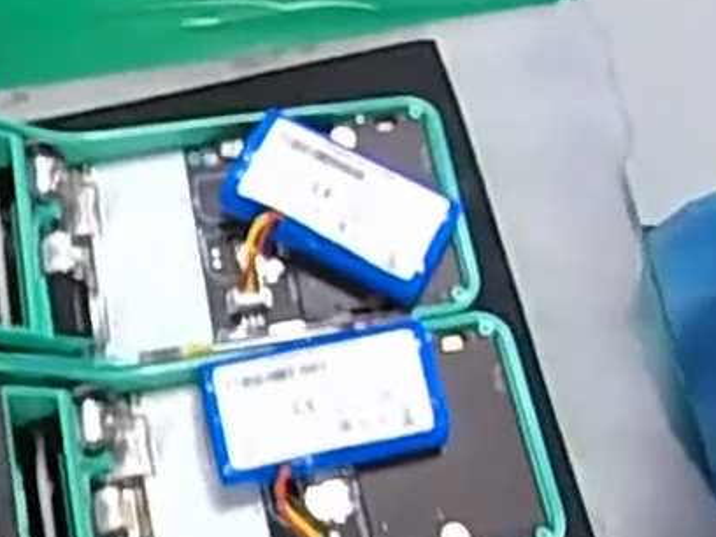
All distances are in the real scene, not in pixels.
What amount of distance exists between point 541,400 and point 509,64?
12.6 cm

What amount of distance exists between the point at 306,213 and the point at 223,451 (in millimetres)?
72

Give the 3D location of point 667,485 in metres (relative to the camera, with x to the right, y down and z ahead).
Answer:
(0.093, 0.065, 0.388)

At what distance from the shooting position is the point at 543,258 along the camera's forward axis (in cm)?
41.2

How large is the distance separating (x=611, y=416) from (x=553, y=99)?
111 millimetres

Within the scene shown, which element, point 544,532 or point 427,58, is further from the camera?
point 427,58

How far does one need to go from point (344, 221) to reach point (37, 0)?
0.153 meters

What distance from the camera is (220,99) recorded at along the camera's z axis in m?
0.415

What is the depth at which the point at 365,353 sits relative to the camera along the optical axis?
0.351 m

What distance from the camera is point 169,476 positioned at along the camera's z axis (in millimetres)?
358

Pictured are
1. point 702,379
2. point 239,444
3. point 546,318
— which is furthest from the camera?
point 702,379

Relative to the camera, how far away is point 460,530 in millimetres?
356

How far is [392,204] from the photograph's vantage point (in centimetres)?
36.7

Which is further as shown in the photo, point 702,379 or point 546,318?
point 702,379

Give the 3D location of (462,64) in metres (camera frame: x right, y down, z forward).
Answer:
(0.036, -0.071, 0.433)

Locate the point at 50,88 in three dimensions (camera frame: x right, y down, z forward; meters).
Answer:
(-0.107, -0.063, 0.419)

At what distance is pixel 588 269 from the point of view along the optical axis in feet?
1.348

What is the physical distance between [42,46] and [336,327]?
15.1 cm

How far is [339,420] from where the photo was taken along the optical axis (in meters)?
0.344

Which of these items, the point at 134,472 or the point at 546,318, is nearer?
the point at 134,472

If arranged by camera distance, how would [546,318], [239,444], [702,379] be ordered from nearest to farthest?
1. [239,444]
2. [546,318]
3. [702,379]

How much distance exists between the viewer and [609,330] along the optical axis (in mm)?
400

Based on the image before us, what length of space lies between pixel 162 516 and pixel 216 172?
10.8cm
